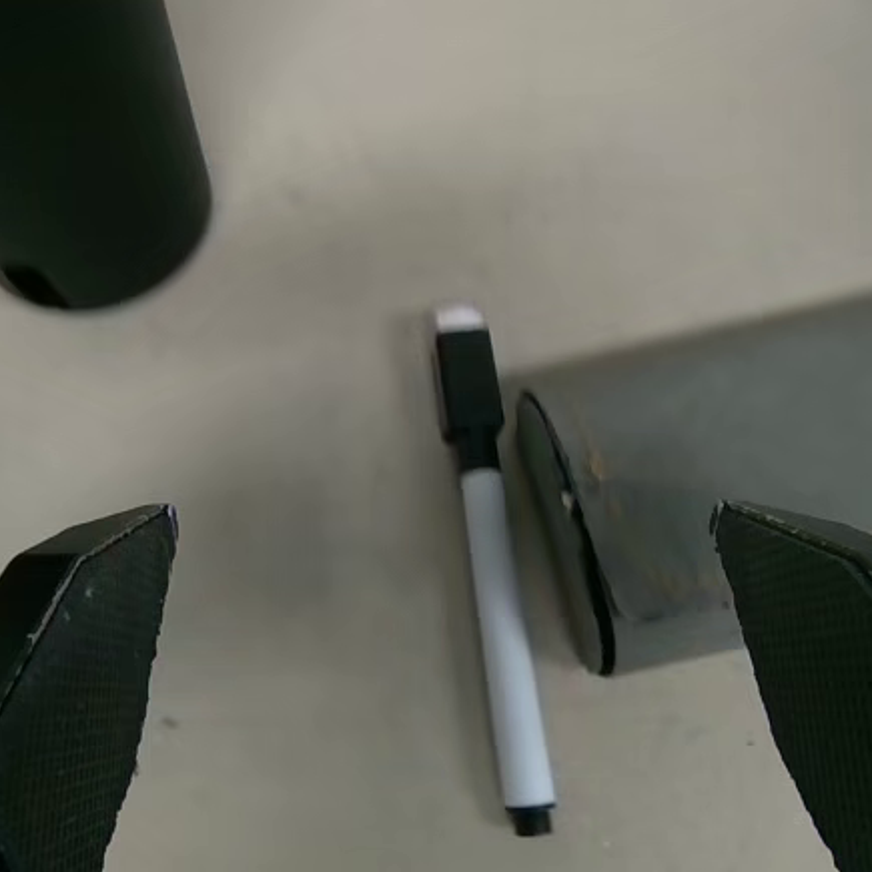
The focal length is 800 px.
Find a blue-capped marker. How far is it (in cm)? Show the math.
Pixel: (472, 415)
Edges: (456, 308), (531, 834)
Apparent size = √((531 - 456)² + (834 - 308)²) = 531 px
Real size ≈ 11.3 cm
Distance = focal length × real size / apparent size = 800 × 11.3 / 531 = 17.0 cm
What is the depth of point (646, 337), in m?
0.190
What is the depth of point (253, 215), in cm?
20.9
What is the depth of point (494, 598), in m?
0.158
